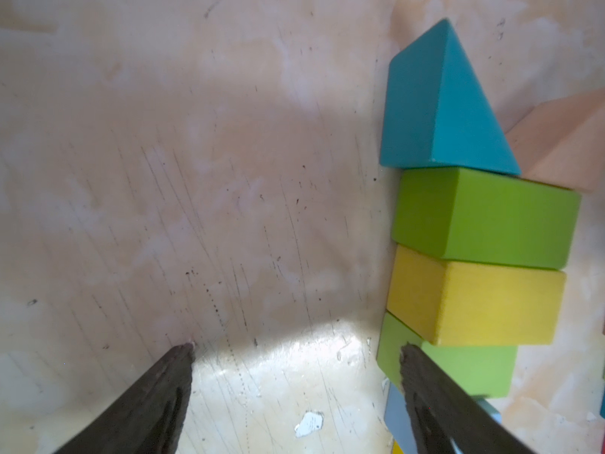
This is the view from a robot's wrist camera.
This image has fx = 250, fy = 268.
(1) The green brick near (x=469, y=215) from the yellow cube near (x=464, y=303), distance?
Solution: It's about 1.2 inches.
(2) How far should the jaws open to grab the yellow cube near (x=464, y=303)?
Solution: Probably around 1.1 inches.
